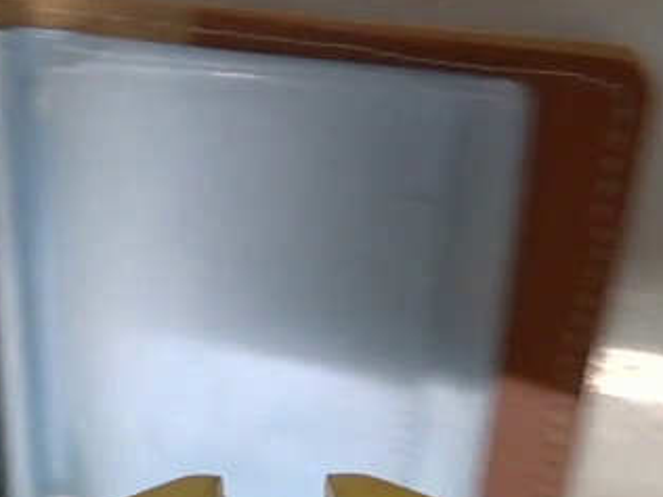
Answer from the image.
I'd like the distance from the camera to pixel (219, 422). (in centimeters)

12.9 cm from the camera.

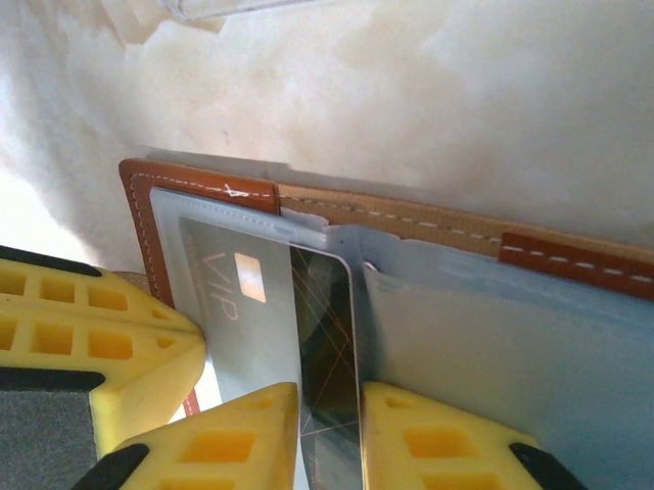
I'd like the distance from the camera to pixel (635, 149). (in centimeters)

5.0 cm from the camera.

